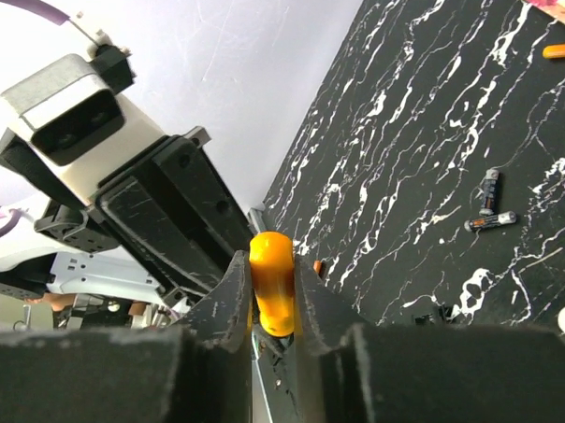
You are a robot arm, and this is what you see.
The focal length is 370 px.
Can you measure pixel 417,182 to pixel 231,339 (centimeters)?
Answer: 39.4
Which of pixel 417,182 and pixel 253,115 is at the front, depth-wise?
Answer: pixel 417,182
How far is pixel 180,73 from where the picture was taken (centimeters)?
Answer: 70.2
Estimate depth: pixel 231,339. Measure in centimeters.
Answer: 6.6
